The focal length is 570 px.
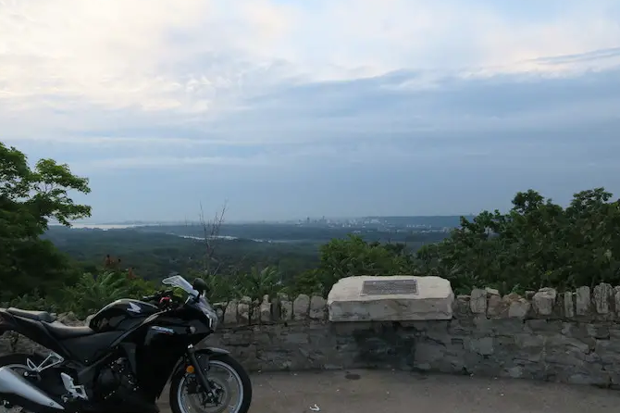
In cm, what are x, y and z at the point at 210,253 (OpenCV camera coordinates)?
(-163, 77, 937)

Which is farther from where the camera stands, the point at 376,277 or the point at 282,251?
the point at 282,251

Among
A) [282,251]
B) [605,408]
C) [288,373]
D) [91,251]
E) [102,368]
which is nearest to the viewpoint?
[102,368]

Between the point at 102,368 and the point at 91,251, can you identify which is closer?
the point at 102,368

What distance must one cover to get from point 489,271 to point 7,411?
551cm

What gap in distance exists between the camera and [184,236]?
10.7m

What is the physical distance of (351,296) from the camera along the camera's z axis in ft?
19.3

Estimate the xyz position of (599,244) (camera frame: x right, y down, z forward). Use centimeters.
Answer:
(313, 42, 628)

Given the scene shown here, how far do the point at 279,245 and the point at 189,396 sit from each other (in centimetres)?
1117

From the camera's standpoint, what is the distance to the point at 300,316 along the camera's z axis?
5.89 m

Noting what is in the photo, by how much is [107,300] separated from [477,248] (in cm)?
511

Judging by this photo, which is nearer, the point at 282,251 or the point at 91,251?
the point at 282,251

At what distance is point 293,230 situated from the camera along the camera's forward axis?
1095 inches

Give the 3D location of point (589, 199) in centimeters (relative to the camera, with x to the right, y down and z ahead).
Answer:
(365, -9, 758)

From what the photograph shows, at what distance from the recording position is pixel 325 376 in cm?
572

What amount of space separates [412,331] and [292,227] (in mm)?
23619

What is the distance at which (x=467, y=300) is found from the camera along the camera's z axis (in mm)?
5803

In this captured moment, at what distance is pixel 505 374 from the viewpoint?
5633 mm

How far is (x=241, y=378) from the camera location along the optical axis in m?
4.23

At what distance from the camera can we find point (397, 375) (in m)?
5.73

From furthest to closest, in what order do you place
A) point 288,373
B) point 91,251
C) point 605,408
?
point 91,251
point 288,373
point 605,408

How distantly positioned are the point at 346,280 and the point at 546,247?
7.89 ft

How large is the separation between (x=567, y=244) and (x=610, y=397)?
206 centimetres
